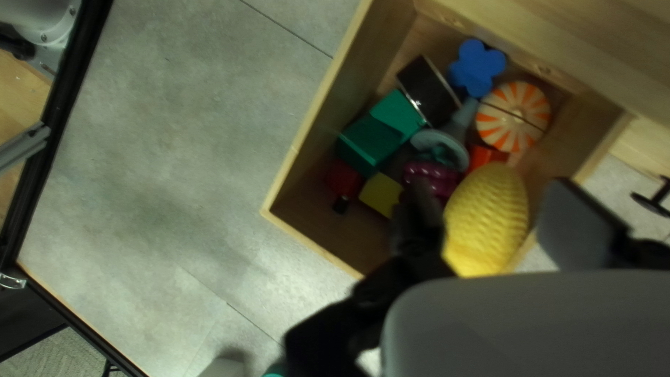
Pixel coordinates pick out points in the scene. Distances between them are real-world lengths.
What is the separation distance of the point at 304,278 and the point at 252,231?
81 mm

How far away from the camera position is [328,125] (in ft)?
0.895

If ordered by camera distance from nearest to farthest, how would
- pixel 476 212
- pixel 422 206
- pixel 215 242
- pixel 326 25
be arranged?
pixel 422 206 → pixel 476 212 → pixel 326 25 → pixel 215 242

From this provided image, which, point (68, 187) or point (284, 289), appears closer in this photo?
point (284, 289)

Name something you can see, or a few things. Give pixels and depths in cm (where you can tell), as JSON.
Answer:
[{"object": "open drawer", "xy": [315, 245], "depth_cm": 25.5}, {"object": "knob", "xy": [654, 198], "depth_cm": 30.2}, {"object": "purple grapes", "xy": [434, 180]}, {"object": "striped round toy", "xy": [513, 115], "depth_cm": 28.6}, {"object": "yellow toy corn", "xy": [487, 225], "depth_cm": 23.8}]

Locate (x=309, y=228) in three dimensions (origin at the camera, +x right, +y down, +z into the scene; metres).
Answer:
(-0.019, 0.029, 0.271)

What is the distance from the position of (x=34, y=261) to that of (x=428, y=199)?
24.49 inches

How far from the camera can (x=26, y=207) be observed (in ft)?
1.645

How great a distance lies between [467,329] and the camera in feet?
0.231

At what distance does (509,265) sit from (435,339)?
0.622 feet

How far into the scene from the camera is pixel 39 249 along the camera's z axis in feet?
1.729

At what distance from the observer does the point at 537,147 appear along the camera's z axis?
300mm

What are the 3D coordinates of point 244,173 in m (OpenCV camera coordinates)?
(-0.103, -0.017, 0.421)

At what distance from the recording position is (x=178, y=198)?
0.449m

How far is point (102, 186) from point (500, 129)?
46.8 cm

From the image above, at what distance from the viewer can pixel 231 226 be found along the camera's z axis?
17.18 inches

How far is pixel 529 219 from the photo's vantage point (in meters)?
0.241

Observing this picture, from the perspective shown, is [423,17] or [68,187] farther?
[68,187]
